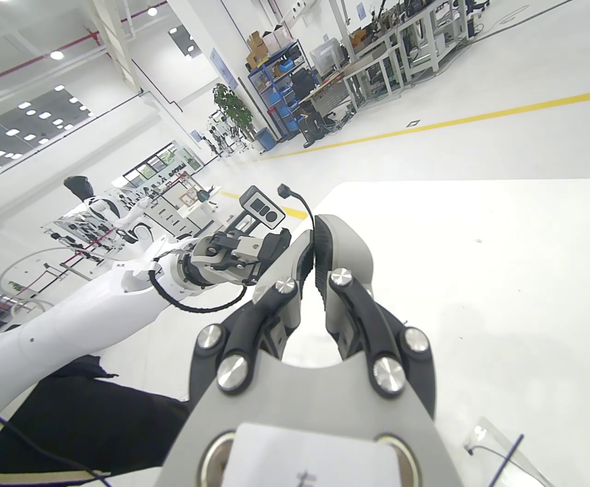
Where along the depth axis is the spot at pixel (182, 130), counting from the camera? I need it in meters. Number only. 5.681
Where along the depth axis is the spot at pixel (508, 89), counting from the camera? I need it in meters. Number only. 1.901
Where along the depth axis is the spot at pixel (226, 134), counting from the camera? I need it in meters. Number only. 5.746
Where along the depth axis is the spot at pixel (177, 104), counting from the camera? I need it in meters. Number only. 5.537
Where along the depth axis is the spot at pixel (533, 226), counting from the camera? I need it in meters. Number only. 0.348
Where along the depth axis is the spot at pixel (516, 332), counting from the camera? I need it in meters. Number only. 0.271
